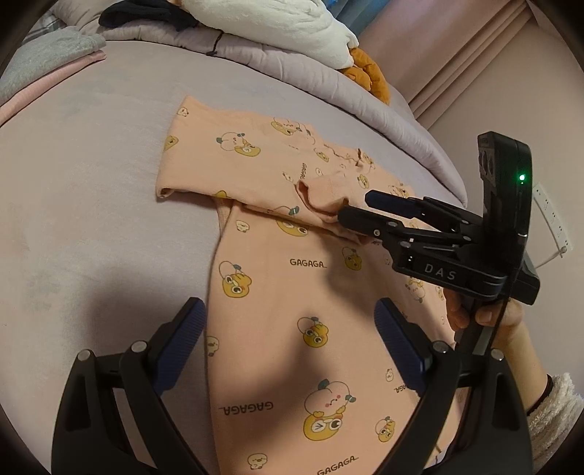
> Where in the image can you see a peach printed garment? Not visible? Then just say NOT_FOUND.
column 292, row 277
